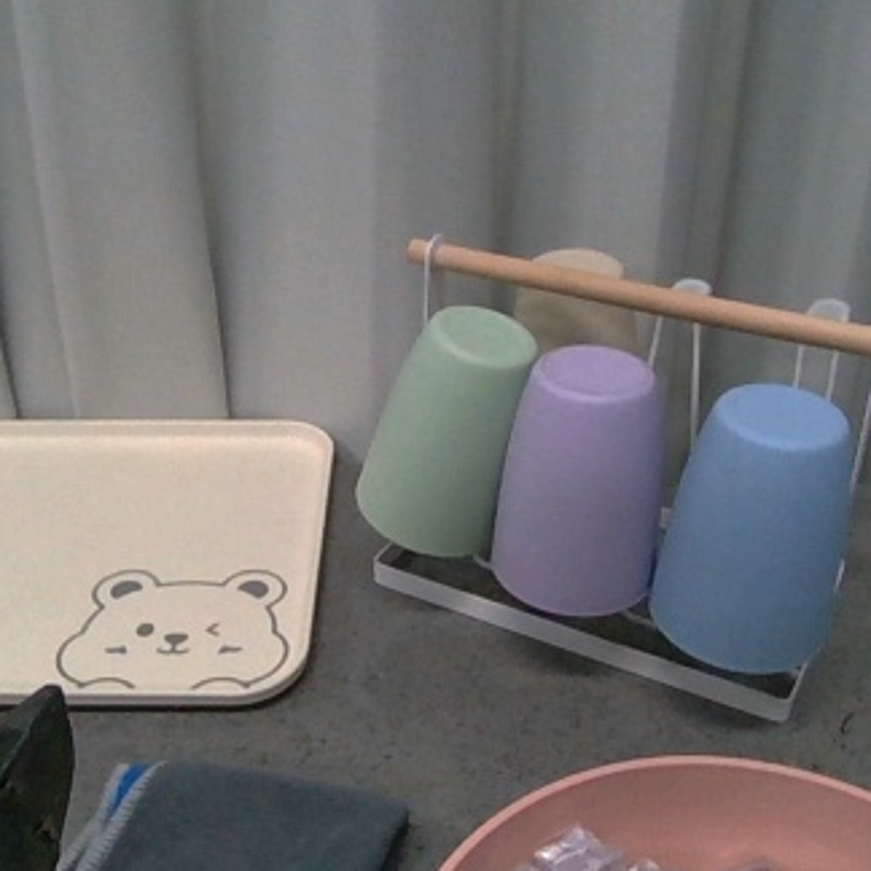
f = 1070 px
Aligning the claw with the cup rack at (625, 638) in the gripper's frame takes 101 mm right and 264 mm down.
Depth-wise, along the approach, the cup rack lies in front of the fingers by 341 mm.
